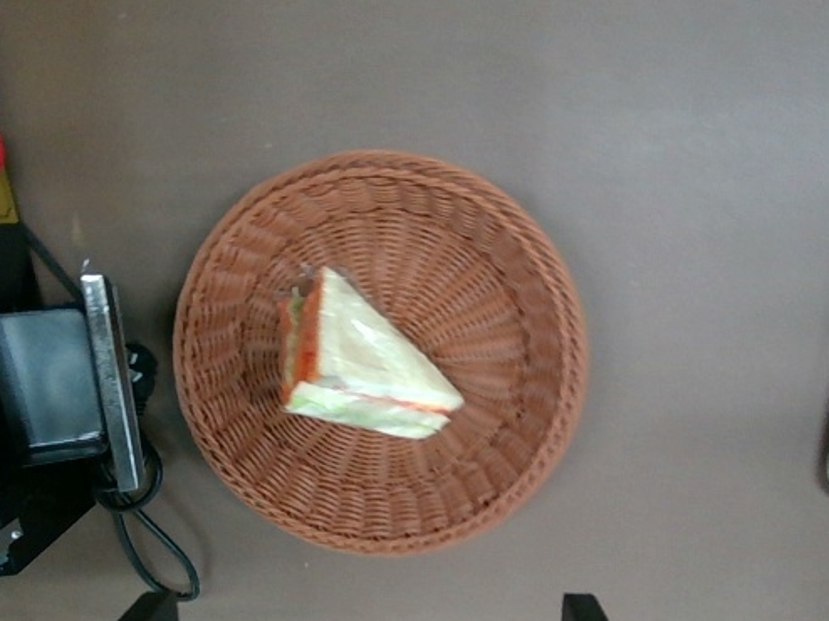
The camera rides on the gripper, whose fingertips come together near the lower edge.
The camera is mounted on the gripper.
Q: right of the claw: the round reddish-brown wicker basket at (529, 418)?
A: Yes
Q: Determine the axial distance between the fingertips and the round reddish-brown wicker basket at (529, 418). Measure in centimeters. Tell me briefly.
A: 32.8 centimetres from the fingertips.
